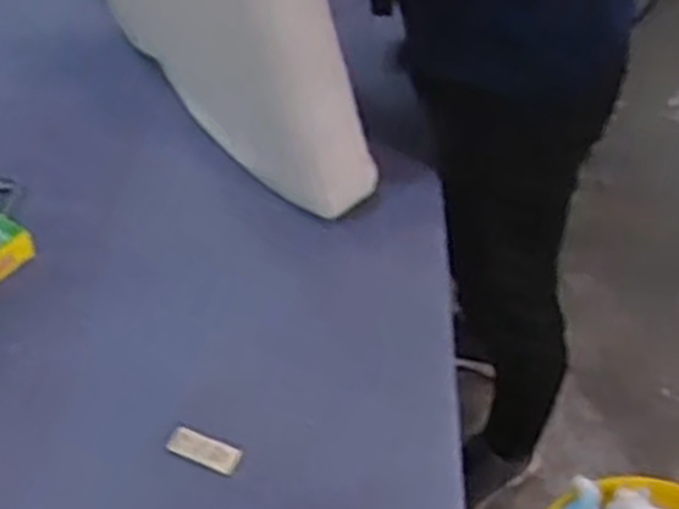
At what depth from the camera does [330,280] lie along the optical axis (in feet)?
3.164

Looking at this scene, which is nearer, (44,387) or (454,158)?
(44,387)

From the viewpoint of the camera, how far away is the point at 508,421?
1.541 meters

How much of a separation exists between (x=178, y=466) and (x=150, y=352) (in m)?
0.124

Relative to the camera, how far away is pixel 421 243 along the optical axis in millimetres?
1022

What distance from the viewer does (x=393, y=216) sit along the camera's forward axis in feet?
3.370

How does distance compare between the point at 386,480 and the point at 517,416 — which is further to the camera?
the point at 517,416

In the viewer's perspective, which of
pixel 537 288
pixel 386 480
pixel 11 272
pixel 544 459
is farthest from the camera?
pixel 544 459

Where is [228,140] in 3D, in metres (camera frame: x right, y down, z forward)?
(-0.125, -0.128, 1.082)

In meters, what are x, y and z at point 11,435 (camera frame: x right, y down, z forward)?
(-0.279, 0.154, 0.810)

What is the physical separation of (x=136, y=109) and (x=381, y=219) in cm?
35.9

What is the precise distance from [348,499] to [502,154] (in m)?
0.576

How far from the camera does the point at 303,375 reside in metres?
0.882

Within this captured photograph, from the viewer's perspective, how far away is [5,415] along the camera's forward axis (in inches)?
32.90

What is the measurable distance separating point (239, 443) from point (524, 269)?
1.753ft

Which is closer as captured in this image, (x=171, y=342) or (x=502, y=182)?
(x=171, y=342)

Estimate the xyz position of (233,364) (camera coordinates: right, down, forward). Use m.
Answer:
(-0.098, 0.101, 0.883)

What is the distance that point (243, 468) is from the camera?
2.676 feet

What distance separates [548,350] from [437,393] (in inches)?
19.37

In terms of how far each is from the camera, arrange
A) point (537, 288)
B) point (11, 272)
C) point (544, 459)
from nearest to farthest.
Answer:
point (11, 272)
point (537, 288)
point (544, 459)

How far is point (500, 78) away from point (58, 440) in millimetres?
620

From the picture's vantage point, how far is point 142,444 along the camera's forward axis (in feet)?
2.665

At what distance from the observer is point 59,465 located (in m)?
0.792
